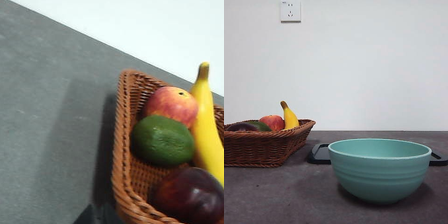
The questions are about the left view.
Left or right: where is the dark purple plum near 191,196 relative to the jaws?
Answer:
The dark purple plum near 191,196? right.
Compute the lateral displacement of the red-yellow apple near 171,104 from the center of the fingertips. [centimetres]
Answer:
Approximately 9.2 cm right.
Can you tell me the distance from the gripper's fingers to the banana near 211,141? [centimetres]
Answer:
roughly 30.3 cm
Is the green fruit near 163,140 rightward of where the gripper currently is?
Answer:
Yes.
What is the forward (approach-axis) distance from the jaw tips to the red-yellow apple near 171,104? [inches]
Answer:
Still 10.7 in.
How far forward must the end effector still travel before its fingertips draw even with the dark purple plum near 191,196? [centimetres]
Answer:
That'd be 12.4 cm.
